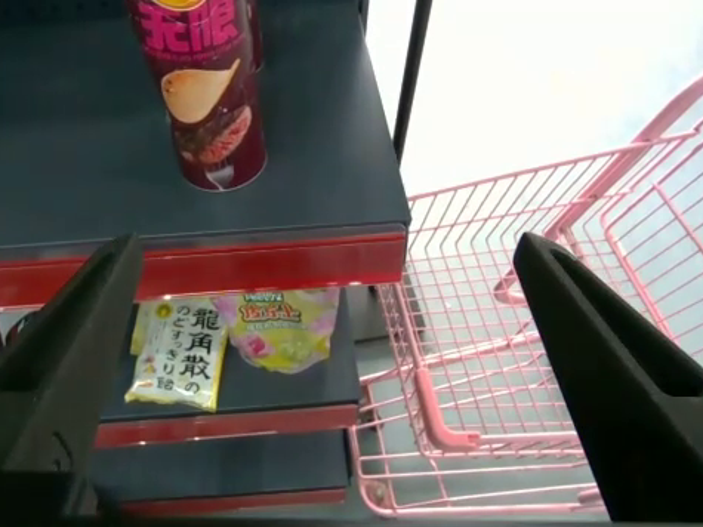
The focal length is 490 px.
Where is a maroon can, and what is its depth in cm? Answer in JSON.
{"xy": [196, 37], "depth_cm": 24.3}
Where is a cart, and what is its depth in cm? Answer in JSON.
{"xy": [677, 253], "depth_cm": 139.0}
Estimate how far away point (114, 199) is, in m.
0.353
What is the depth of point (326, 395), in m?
0.694
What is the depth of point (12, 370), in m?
0.080
